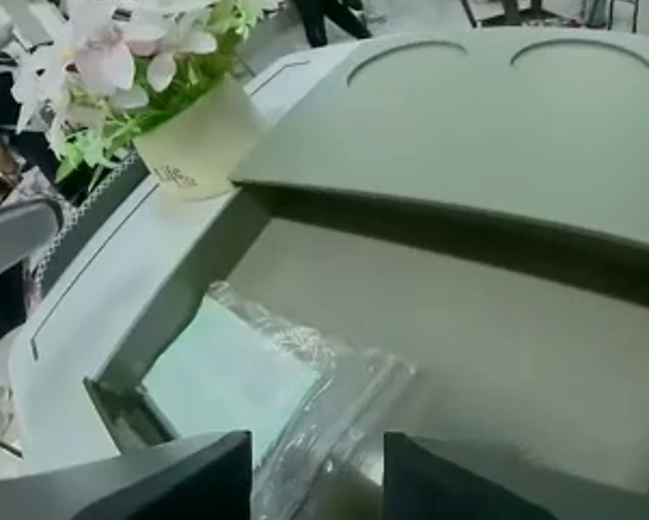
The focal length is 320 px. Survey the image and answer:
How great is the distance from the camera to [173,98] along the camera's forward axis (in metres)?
0.22

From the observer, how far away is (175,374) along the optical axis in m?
0.16

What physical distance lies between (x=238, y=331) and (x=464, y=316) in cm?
11.1

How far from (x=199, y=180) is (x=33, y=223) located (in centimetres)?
13.7

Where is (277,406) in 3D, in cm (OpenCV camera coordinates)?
(-2.1, 6.4, 13.4)

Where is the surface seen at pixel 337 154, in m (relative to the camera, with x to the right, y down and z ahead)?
(0.006, -0.052, 0.158)

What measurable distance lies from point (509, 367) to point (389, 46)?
0.763 feet

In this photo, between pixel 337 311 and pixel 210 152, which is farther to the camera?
pixel 210 152

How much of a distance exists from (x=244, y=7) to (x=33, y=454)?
392 mm

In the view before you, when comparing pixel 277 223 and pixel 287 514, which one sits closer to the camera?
pixel 287 514

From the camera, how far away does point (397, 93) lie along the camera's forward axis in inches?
6.90

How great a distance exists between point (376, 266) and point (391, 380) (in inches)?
2.29

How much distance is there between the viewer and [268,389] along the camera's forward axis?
0.14 meters

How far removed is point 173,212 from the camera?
0.988 feet

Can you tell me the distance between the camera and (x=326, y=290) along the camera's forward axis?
165 millimetres

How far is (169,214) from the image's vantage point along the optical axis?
301 millimetres

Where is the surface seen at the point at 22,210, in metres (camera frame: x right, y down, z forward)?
(-0.172, -0.031, 0.146)

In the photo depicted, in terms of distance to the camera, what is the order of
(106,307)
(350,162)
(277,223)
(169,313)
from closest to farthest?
(350,162)
(169,313)
(277,223)
(106,307)

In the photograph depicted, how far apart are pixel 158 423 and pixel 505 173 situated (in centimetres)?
19.8

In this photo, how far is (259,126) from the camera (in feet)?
0.91

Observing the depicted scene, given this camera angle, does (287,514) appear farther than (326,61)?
No

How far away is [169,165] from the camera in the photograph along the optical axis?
258 mm

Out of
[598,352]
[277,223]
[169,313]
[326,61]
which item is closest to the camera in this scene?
[598,352]
